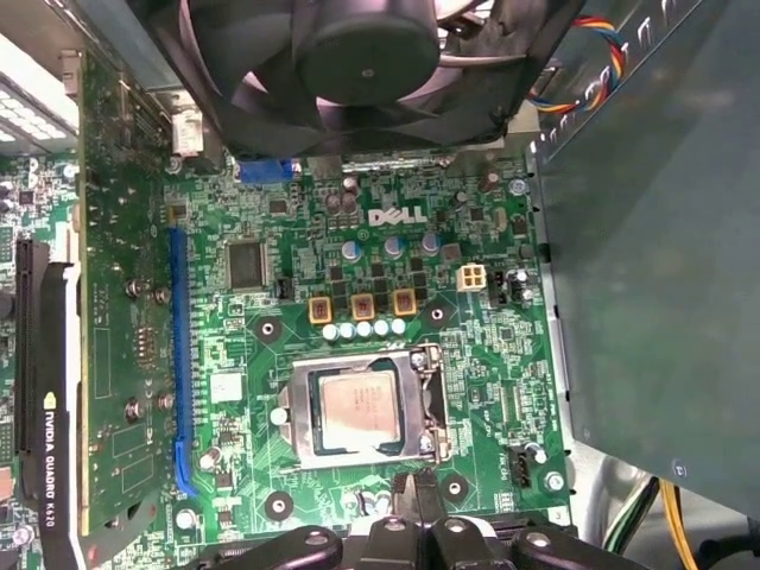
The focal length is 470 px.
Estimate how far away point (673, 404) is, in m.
0.142
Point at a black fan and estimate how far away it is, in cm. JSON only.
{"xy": [358, 61], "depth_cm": 11.7}
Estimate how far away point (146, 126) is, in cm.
18.5
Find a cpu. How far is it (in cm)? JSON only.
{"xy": [359, 410], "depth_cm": 19.8}
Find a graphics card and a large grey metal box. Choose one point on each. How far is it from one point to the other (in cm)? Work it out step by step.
Graphics card: pixel (48, 393), depth ≈ 13.3 cm
Large grey metal box: pixel (653, 238), depth ≈ 14.5 cm
Offset in the image plane ≈ 18.6 cm
Depth offset = 14.5 − 13.3 = 1.2 cm
Distance = √(offset in the image plane² + depth offset²) = √(18.6² + 1.2²) = 18.6 cm
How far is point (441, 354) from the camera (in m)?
0.206
